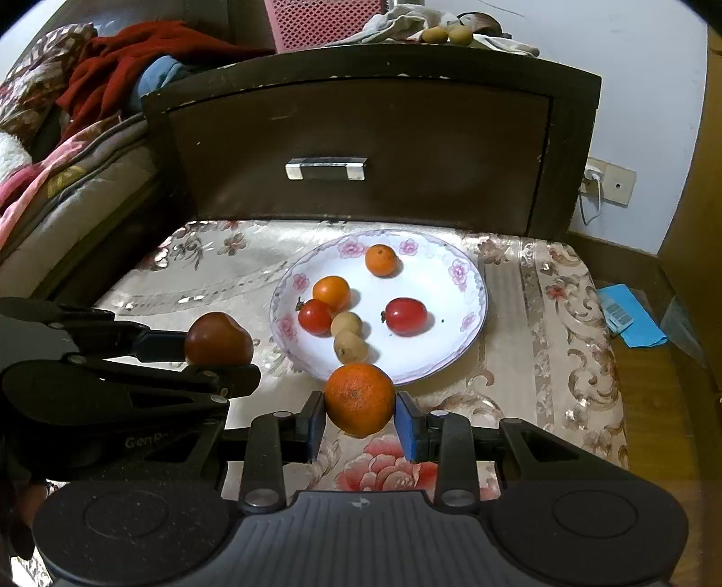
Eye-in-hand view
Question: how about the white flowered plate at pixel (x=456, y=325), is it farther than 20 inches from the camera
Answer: No

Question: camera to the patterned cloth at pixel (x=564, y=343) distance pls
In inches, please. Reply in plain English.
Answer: Close to 9.9 inches.

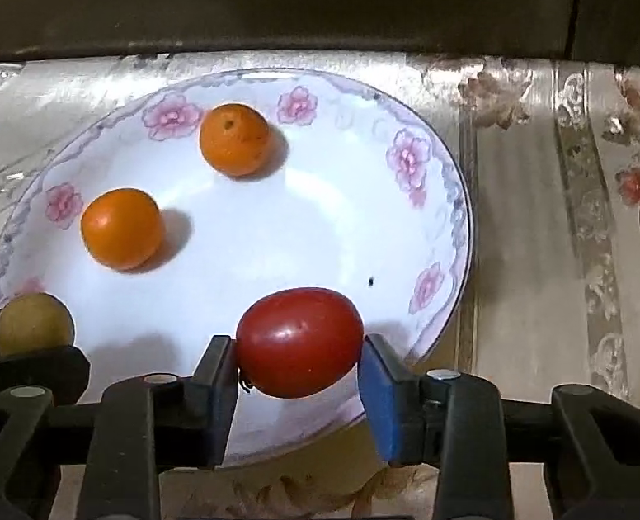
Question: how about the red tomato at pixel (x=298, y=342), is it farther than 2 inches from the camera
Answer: Yes

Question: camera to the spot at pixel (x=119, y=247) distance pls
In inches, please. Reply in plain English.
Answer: Close to 9.0 inches.

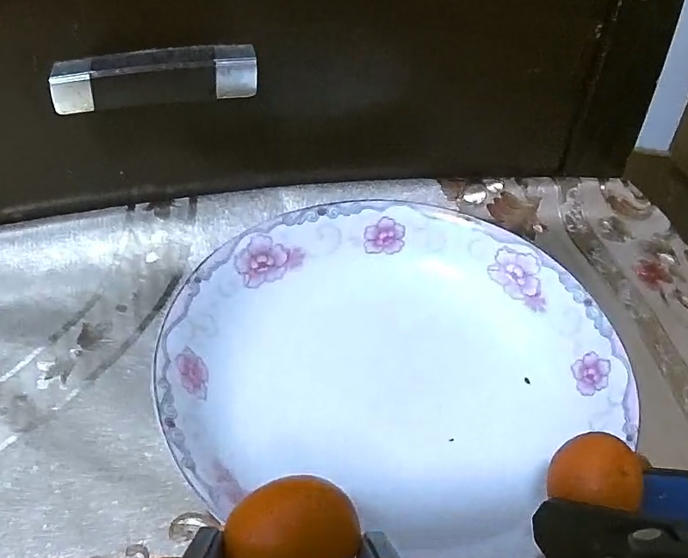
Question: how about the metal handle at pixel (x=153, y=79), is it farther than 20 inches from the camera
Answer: No

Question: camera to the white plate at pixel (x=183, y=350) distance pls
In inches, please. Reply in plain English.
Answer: Close to 9.1 inches.

